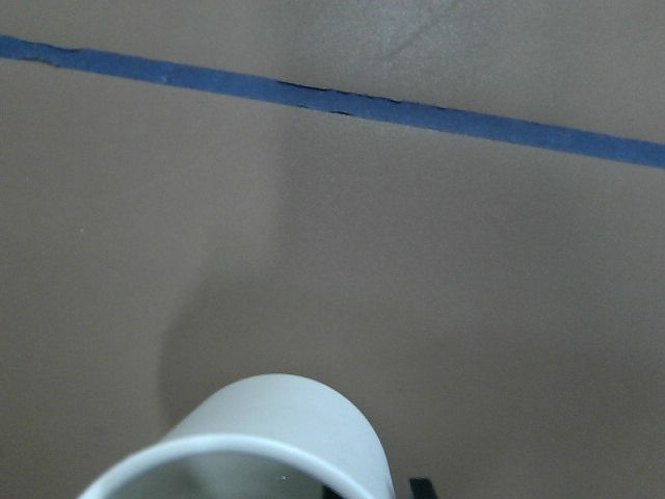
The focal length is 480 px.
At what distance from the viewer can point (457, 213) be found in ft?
0.633

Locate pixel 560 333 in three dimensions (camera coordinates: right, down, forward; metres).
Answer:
(0.091, 0.034, 0.191)

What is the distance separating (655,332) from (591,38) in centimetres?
12.0

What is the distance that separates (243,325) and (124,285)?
5.2 cm

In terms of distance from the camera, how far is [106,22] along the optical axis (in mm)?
198

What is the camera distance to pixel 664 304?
0.623 feet

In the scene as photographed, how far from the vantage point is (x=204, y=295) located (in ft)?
0.642

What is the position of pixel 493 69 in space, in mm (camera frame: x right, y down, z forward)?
(65, -72, 193)

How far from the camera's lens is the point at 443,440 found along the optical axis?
19.2cm

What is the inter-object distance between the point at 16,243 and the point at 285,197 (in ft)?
0.373

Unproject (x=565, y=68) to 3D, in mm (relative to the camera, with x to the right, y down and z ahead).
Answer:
(94, -72, 192)

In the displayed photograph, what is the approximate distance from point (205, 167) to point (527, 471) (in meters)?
0.178

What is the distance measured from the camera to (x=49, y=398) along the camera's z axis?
0.647 ft

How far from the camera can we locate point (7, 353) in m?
0.198

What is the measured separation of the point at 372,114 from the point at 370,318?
8.2 centimetres

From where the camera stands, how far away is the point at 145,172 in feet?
0.647

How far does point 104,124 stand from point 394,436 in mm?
174

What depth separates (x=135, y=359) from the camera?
196 mm
